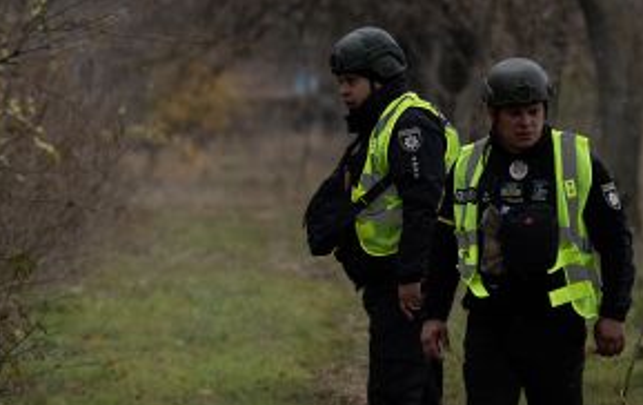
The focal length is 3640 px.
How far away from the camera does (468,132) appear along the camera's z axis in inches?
1908

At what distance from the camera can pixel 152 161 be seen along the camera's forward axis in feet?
221

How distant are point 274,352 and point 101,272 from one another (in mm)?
15446

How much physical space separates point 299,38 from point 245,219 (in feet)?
32.5

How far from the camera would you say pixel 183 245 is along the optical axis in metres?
59.2

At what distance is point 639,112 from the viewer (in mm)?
45147

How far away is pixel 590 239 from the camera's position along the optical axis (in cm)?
1508

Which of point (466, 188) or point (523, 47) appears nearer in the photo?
point (466, 188)

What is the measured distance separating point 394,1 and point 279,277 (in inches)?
500

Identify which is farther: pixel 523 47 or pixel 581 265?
pixel 523 47

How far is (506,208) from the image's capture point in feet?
49.0

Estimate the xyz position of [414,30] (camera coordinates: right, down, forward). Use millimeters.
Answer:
(1675, -3091, 65336)

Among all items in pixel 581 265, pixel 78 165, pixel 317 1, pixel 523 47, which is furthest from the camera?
pixel 317 1

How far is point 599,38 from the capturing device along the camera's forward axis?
139ft

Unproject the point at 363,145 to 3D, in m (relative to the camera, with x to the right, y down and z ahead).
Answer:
(0.20, -0.26, 16.92)

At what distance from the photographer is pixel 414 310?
16.2m

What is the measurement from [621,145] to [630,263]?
28403mm

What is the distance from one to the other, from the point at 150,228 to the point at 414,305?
5102cm

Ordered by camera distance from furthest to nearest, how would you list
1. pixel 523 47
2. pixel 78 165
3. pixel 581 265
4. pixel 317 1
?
pixel 317 1
pixel 523 47
pixel 78 165
pixel 581 265

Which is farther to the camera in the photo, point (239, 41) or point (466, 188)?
point (239, 41)

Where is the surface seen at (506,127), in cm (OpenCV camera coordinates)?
(76, -31, 1497)

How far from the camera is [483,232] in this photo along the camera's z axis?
15.0 metres

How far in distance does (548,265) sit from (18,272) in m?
2.62
